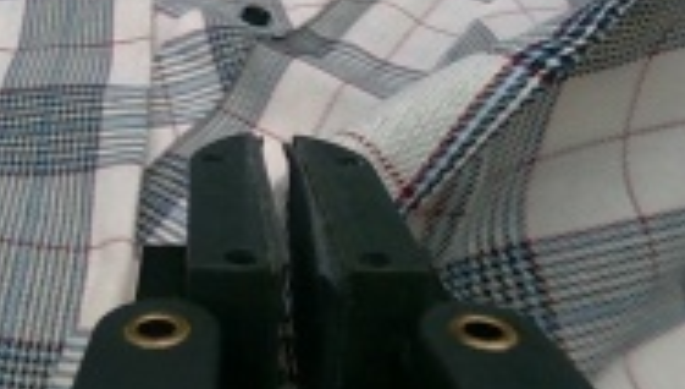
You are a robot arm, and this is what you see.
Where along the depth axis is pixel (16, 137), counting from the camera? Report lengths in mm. 233 millimeters.
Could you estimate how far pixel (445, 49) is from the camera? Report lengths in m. It's roughly 0.296 meters from the lens.
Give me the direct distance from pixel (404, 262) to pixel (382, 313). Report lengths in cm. About 0.6 centimeters apart.
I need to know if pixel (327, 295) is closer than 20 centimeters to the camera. yep
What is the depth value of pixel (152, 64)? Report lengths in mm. 261 millimeters, roughly.
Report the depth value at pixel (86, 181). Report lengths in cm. 22.3 centimeters or so.
